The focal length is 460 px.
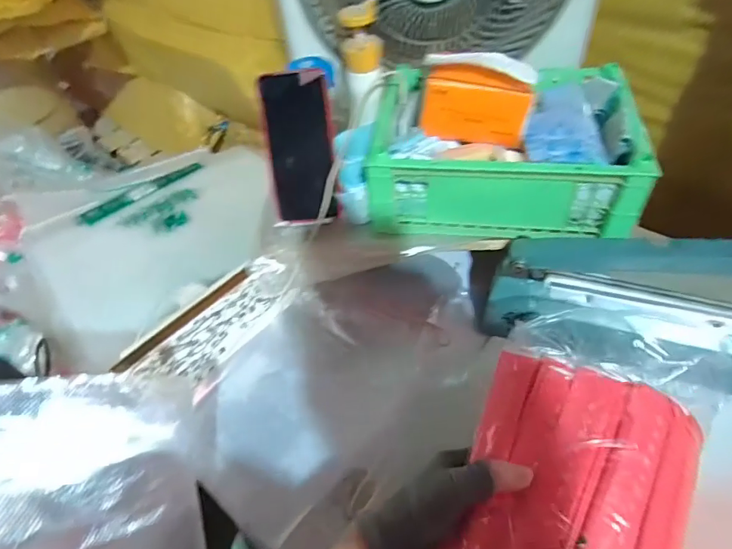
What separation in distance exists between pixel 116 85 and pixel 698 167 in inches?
70.25

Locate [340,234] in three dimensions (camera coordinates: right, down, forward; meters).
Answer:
(-0.030, -0.047, 0.551)

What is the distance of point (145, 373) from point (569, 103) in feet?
1.837

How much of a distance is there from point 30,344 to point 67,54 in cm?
112.7

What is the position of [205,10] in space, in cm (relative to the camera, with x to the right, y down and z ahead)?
(-38.9, -63.9, 111.6)

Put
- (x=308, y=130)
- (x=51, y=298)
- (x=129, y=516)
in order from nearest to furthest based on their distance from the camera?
(x=129, y=516) < (x=308, y=130) < (x=51, y=298)

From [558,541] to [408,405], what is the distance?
0.739 feet

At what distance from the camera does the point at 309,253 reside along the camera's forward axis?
548mm

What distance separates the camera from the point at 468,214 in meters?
0.560

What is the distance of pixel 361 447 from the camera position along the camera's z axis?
1.610ft

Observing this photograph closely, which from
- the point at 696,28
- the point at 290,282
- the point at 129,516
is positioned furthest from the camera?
the point at 696,28

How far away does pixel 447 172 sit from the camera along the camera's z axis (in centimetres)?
48.5

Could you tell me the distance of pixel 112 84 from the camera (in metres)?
1.660

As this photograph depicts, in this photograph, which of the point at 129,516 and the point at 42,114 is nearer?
the point at 129,516

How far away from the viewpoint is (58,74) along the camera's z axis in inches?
61.08

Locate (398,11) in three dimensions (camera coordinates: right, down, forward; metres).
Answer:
(0.040, -0.325, 0.571)

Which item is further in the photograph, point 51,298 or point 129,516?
point 51,298

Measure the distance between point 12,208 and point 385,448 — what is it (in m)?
1.027

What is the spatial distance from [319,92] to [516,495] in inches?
16.23

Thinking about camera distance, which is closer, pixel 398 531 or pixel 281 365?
pixel 398 531

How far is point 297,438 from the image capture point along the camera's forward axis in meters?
0.500

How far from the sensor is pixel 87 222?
90.9 centimetres

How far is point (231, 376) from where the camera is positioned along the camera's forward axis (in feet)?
1.790
